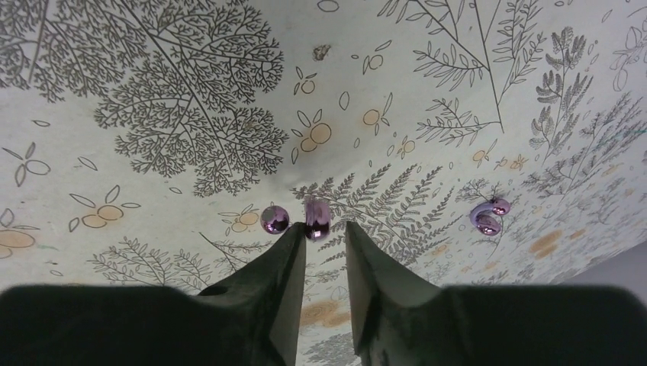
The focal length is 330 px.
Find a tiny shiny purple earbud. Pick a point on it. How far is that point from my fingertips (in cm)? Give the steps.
Where the fingertips would meet: pixel (324, 227), depth ~ 14.9 cm
Tiny shiny purple earbud: pixel (497, 206), depth ~ 24.2 cm
Ahead = object depth - fingertip depth = 24.2 - 14.9 = 9.3 cm
Right of the fingertips ~ 12.7 cm
Down from the fingertips ~ -0.4 cm
Total distance = sqrt(ahead**2 + right**2 + down**2) = sqrt(9.3**2 + 12.7**2 + (-0.4)**2) = 15.7 cm
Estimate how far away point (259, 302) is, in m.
0.060
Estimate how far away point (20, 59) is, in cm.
9.1
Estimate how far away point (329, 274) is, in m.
0.245
